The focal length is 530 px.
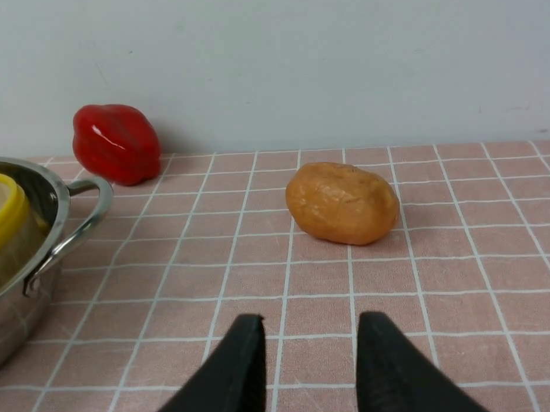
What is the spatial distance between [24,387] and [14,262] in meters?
0.075

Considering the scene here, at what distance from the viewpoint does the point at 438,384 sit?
83 mm

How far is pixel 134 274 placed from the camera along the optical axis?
0.414 metres

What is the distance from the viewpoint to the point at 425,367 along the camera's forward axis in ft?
0.291

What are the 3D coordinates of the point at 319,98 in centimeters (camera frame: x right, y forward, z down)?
(4.6, 55.5, -11.2)

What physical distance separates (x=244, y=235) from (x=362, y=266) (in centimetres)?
10.6

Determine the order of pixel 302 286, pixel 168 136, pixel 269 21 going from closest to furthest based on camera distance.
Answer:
pixel 302 286 → pixel 269 21 → pixel 168 136

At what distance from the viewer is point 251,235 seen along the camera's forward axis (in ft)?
1.458

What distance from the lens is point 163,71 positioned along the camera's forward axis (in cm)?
55.5

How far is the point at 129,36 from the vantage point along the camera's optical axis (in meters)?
0.536

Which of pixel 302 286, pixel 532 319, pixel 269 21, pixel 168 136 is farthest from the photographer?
pixel 168 136

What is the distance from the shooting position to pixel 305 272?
0.396 m

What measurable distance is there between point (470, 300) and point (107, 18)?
0.420m

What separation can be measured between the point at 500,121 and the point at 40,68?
18.89 inches

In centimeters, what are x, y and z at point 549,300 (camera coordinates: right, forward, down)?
(17.9, 34.3, 6.2)

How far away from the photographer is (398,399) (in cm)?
8.0

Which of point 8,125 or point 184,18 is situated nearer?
point 184,18

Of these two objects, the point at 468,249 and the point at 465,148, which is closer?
the point at 468,249

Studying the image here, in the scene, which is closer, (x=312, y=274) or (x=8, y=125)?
(x=312, y=274)

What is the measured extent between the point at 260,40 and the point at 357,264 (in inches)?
10.02

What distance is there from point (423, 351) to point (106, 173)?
13.74 inches

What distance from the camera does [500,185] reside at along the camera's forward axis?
471mm

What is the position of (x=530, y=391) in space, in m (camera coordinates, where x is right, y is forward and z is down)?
(0.140, 0.287, 0.101)
